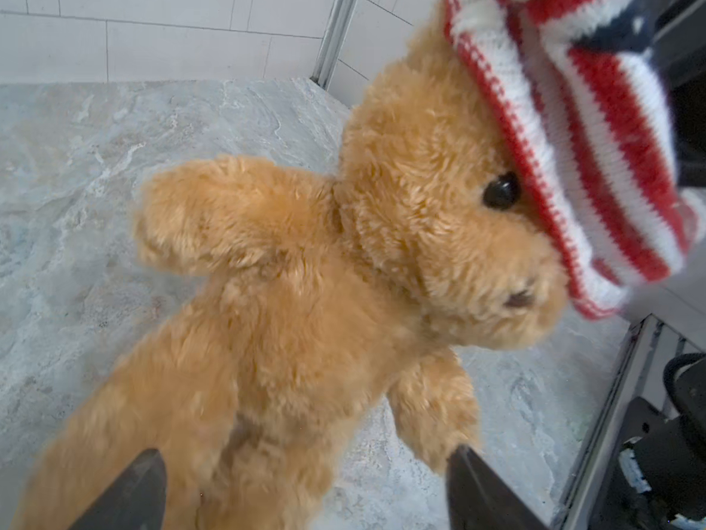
Is the pointing axis of your fingers within 4 cm of the teddy bear seen at (501, 203)?
(a) Yes (b) No
(b)
Estimate how much forward motion is left before the fingertips draw level with the teddy bear seen at (501, 203).
(a) 3 cm (b) 5 cm
(b)
